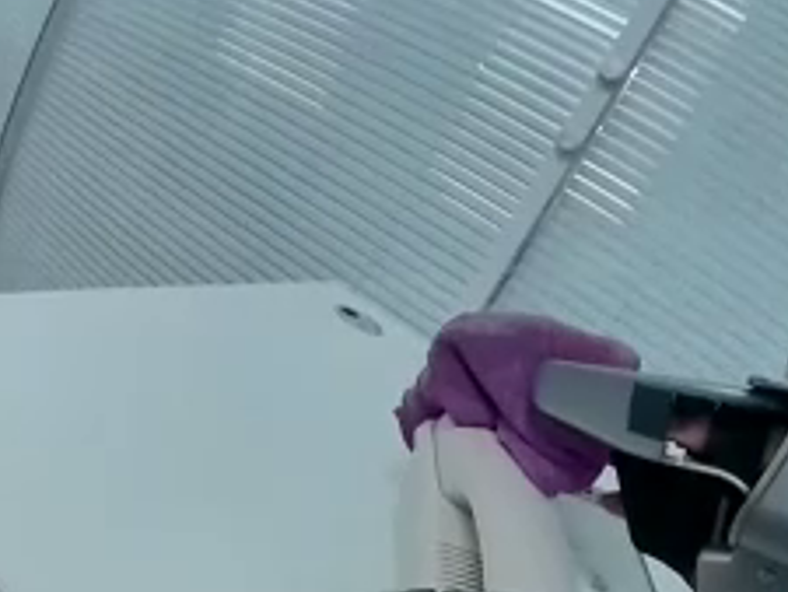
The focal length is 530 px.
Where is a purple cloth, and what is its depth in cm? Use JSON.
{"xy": [485, 366], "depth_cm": 26.2}
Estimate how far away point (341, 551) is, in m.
0.27
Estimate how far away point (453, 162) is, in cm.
71.0
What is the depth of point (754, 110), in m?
0.61
